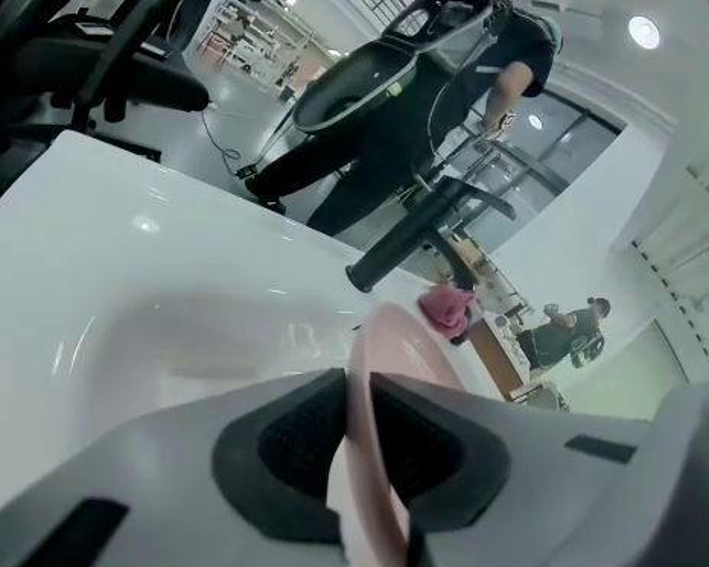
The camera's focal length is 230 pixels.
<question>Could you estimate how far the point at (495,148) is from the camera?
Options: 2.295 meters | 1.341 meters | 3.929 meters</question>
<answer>3.929 meters</answer>
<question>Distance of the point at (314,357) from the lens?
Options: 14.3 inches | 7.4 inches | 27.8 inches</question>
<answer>7.4 inches</answer>
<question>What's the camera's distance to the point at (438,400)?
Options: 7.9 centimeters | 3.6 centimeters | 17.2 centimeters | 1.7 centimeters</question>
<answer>7.9 centimeters</answer>
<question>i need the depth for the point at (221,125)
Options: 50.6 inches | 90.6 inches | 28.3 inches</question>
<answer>50.6 inches</answer>
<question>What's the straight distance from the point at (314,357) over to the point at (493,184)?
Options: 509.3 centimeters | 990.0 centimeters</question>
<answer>509.3 centimeters</answer>
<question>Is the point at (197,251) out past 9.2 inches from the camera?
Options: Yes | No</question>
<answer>No</answer>
